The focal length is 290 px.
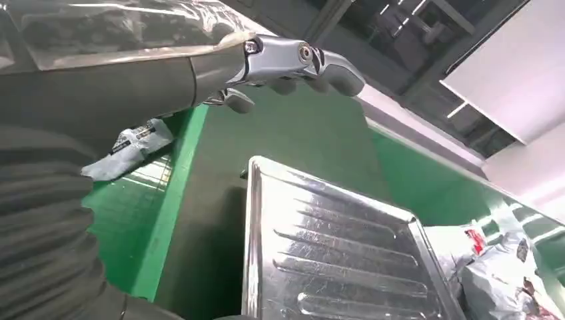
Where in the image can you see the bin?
[133, 213]

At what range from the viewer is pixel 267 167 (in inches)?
16.23

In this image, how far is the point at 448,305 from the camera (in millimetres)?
431

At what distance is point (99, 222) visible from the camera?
0.322 meters
